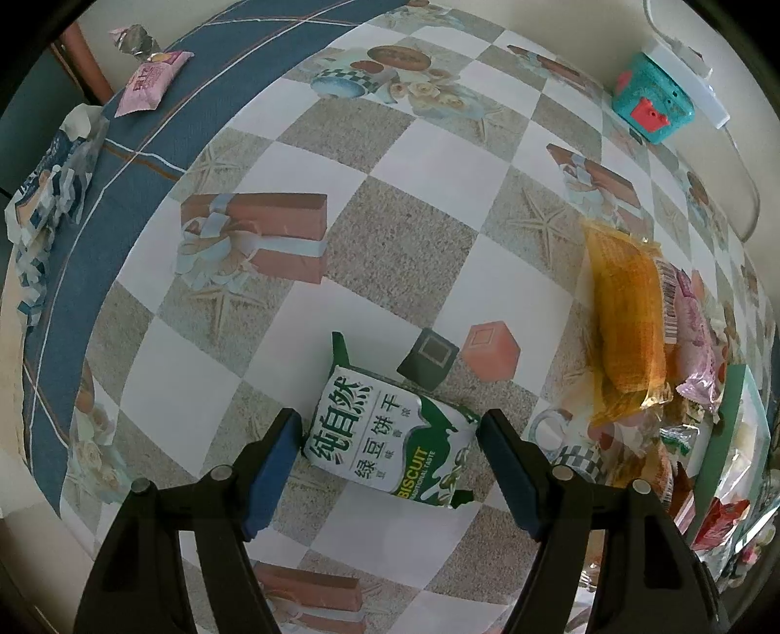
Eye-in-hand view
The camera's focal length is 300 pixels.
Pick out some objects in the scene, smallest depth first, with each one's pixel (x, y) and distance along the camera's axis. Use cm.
- orange snack packet: [634, 287]; 11.2 cm
- dark green cube: [432, 356]; 13.6 cm
- pink cube: [490, 349]; 13.9 cm

